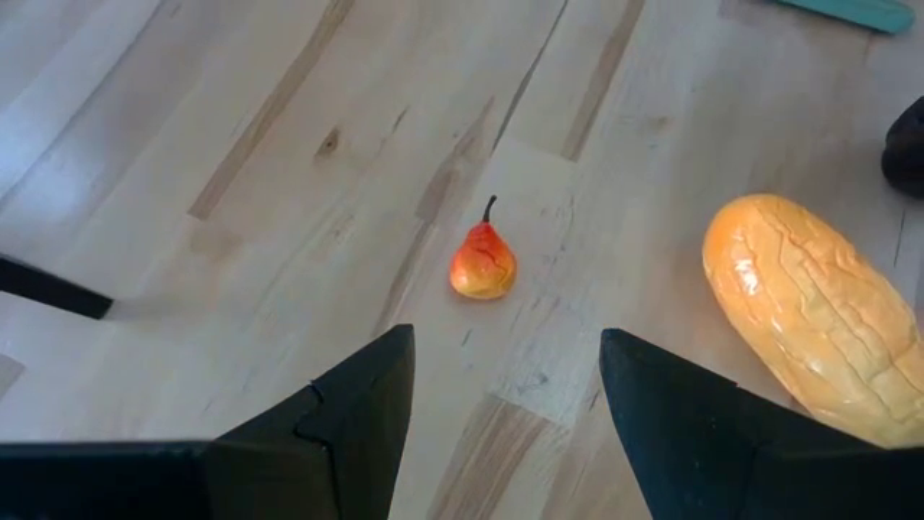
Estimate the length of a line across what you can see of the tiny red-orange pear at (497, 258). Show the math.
Physical size ≈ 2.7 cm
Opposite edges: (466, 238), (516, 270)
Size in the image = √((516 − 466)² + (270 − 238)²) = 59 px
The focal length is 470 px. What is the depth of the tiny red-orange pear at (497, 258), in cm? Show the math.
Depth = focal length × physical size / size in the image = 470 × 2.7 / 59 = 21.5 cm
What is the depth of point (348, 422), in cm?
6.5
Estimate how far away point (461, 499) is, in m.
0.197
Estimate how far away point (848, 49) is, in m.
0.275
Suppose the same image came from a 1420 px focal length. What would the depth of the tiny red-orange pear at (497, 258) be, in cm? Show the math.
Depth = focal length × physical size / size in the image = 1420 × 2.7 / 59 = 65.0 cm
